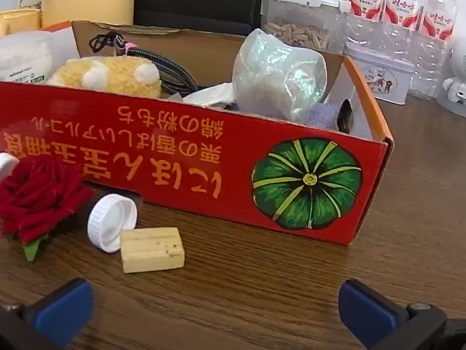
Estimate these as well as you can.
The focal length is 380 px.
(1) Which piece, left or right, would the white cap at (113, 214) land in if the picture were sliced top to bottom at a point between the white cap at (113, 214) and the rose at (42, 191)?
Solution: right
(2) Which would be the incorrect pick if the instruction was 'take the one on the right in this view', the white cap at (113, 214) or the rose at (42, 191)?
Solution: the rose
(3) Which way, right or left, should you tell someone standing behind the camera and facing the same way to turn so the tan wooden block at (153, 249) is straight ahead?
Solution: left
